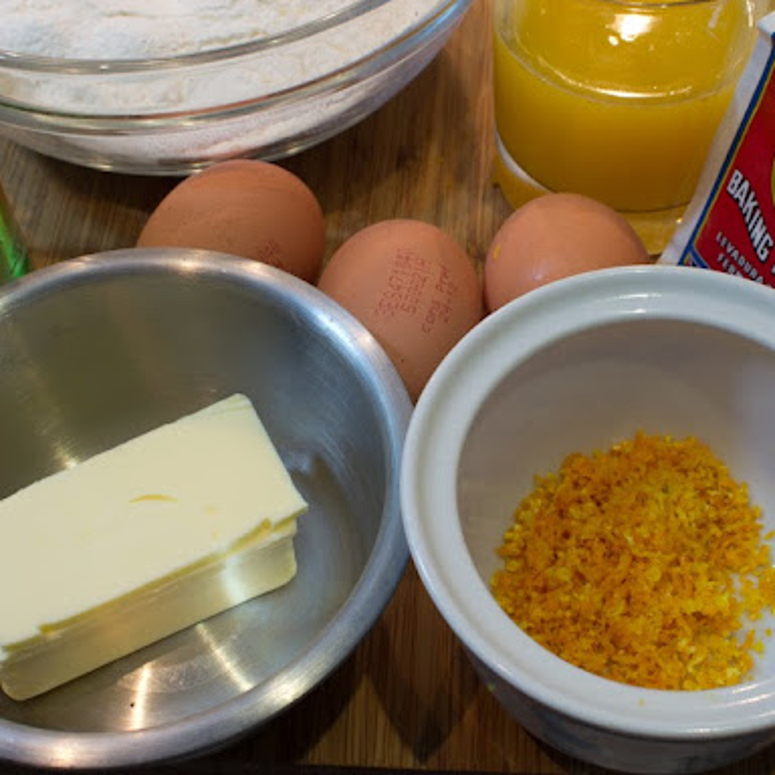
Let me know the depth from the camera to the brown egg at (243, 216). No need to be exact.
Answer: 23 inches
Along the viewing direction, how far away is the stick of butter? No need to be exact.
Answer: 21 inches
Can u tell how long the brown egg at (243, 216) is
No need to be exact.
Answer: 2 inches
